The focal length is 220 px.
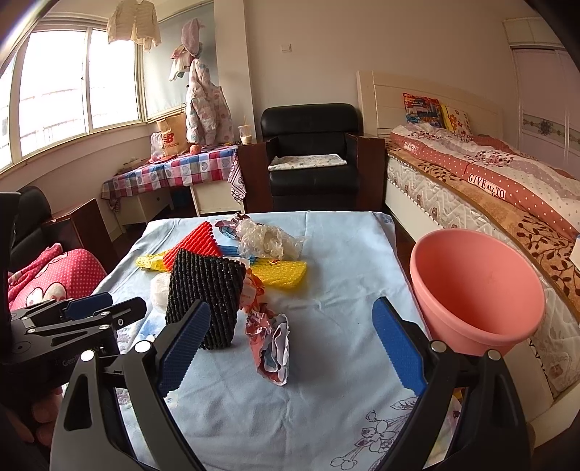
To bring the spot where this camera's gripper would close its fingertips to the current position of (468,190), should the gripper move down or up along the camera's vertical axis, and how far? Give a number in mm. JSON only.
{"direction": "up", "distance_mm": 199}

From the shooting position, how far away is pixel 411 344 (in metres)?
0.068

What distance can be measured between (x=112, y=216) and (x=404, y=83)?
9.293ft

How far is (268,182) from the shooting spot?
1.356 m

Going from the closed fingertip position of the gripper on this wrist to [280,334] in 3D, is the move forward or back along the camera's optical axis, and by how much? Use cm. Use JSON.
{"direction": "forward", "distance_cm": 5.3}

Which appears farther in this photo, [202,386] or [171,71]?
[171,71]

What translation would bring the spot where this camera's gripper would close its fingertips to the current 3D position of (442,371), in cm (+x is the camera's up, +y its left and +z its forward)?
(-0.7, -4.9, -7.8)

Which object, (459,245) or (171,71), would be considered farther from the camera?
(171,71)

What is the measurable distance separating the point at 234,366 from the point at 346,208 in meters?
1.326

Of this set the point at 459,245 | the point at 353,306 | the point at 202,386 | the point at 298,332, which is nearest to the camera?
the point at 202,386

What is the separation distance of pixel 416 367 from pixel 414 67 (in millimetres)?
2358

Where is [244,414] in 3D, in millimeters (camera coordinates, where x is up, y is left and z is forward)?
(-150, 40, 145)

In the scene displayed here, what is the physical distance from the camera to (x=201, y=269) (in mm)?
201

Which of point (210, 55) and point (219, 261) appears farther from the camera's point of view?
point (210, 55)

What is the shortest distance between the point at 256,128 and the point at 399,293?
190.2cm

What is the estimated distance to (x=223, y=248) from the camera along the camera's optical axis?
31.9 cm

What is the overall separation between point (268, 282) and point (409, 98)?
198.3cm

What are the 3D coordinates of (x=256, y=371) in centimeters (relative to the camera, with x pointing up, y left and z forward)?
(-12.2, 3.2, 17.8)

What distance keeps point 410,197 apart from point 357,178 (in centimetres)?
38.2

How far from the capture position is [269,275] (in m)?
0.285

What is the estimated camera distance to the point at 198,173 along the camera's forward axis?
1374mm

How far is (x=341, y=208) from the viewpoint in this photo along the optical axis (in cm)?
141.2

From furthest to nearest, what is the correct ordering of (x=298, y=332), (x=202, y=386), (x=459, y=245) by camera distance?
(x=459, y=245) > (x=298, y=332) > (x=202, y=386)

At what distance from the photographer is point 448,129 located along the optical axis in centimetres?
142.6

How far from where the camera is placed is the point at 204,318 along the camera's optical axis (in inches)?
3.94

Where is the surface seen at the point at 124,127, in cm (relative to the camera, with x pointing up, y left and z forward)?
(107.7, 160.7, 150.5)

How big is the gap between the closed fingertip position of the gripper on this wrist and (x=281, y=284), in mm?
146
